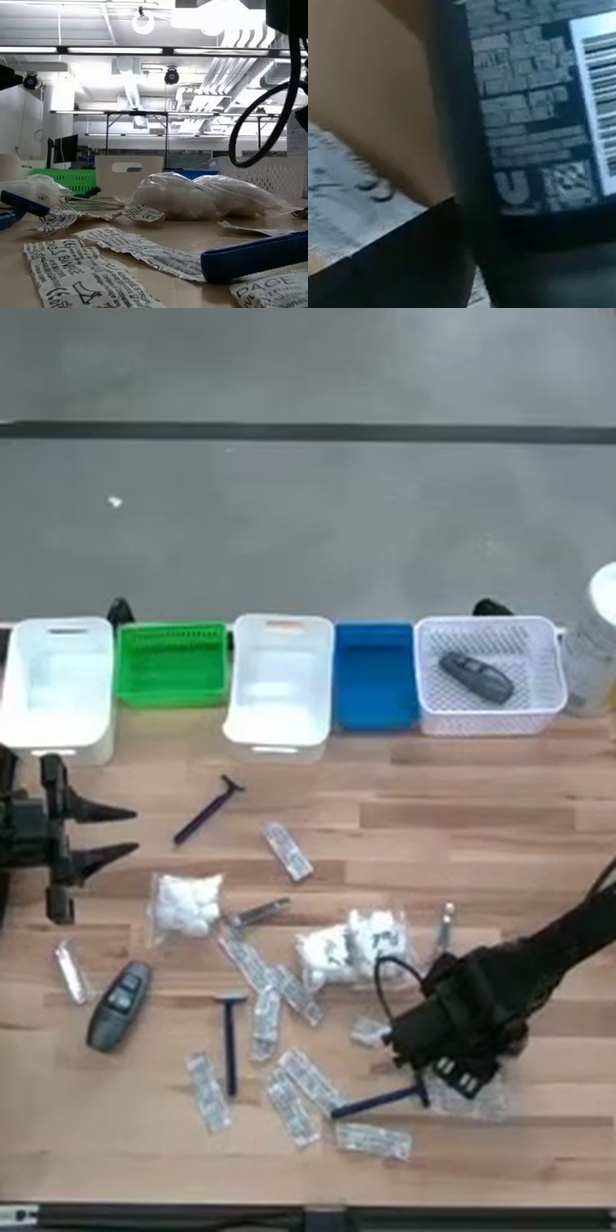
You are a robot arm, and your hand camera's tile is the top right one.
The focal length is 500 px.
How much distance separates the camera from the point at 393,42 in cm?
9.3

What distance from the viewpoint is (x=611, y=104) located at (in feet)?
0.23

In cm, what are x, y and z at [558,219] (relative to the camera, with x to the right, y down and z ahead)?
(1.5, 1.0, 7.5)

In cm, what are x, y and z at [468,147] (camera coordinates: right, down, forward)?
(0.1, -0.1, 8.0)

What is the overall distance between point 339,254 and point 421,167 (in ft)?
0.11

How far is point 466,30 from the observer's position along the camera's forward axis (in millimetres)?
73

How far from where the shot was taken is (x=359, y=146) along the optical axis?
0.11m

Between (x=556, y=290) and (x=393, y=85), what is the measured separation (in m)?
0.05

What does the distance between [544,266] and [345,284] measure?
28mm

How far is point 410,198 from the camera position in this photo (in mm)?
115

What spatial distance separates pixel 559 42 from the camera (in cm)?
6.8

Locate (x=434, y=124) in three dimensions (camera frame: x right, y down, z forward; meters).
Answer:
(-0.005, -0.006, 0.103)

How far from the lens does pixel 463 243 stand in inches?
3.78

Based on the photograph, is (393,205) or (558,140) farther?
(393,205)

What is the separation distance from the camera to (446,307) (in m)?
0.09

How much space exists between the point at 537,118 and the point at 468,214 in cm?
2.2

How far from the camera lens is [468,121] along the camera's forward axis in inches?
3.07

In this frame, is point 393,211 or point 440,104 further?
point 393,211
